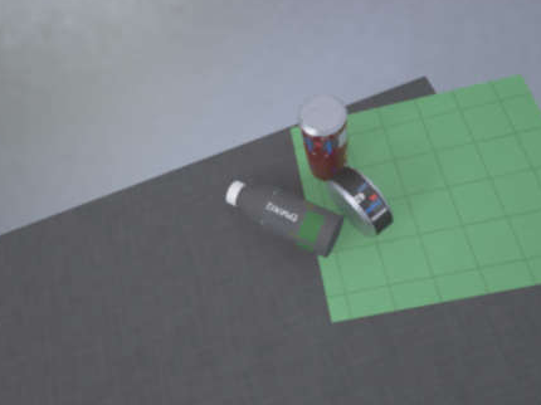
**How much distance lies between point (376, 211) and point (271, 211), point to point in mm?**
122 millimeters

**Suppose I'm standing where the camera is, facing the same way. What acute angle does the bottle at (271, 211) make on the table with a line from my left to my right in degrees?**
28°

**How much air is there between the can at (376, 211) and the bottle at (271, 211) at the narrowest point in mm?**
5 millimeters

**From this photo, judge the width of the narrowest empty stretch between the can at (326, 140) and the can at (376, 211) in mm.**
7 millimeters

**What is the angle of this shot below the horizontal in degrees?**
67°

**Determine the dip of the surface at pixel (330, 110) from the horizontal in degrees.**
0°

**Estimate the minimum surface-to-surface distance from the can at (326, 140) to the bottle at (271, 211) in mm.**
40 millimeters

